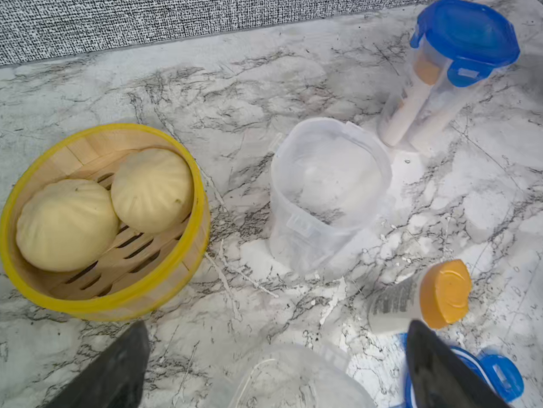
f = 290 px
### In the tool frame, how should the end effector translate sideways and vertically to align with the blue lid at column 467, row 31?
Right by 17.5cm, then up by 7.4cm.

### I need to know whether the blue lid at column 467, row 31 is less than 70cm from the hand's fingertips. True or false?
True.

